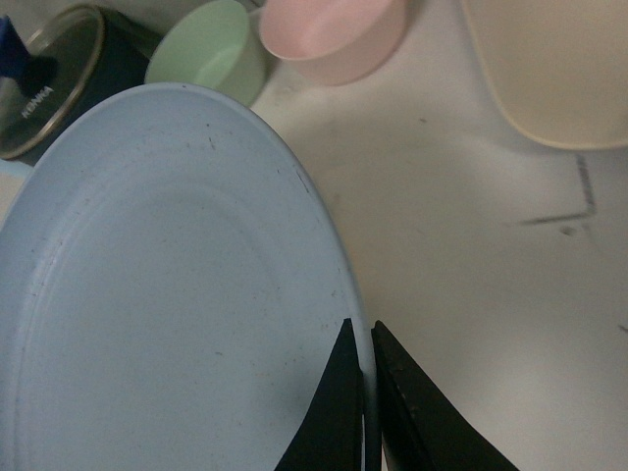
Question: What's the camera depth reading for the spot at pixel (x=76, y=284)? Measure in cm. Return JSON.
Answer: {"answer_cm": 18.6}

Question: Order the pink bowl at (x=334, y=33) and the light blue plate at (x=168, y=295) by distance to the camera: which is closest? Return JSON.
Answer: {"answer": "light blue plate"}

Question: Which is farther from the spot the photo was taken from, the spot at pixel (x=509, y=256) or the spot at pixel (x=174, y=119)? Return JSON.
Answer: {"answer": "spot at pixel (x=509, y=256)"}

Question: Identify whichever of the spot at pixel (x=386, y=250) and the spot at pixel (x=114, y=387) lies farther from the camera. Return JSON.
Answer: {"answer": "spot at pixel (x=386, y=250)"}

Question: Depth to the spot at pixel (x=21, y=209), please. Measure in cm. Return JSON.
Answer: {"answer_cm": 18.5}

